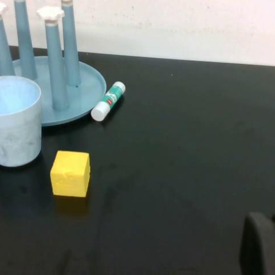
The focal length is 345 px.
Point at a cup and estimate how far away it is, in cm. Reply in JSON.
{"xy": [4, 121], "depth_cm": 34.3}
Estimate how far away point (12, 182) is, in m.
0.373
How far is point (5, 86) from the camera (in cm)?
39.2
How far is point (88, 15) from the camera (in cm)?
58.0
